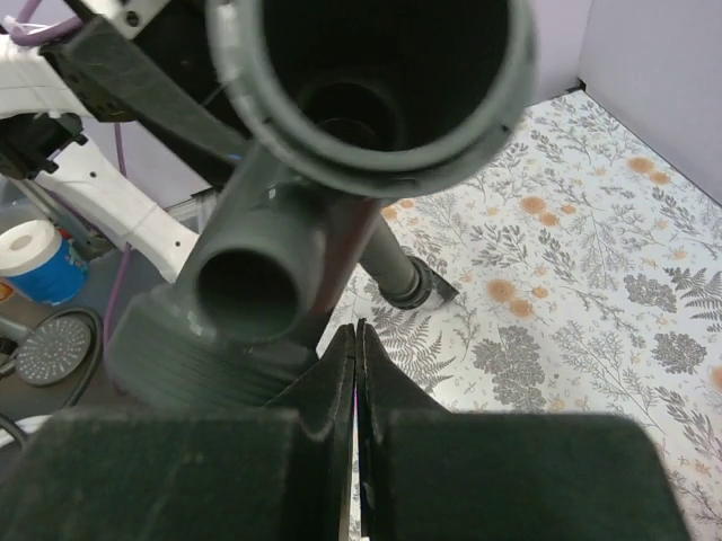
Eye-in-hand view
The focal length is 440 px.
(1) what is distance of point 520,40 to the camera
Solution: ~8.9 centimeters
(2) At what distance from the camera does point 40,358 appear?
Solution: ~68.9 centimeters
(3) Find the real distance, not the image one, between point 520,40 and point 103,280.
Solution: ~87.5 centimeters
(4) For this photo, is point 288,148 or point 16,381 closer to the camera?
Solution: point 288,148
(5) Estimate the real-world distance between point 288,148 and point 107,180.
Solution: ~50.6 centimeters
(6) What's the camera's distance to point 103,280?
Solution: ~80.3 centimeters
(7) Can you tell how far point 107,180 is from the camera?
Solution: ~50.9 centimeters
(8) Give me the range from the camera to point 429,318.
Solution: ~64.3 centimeters
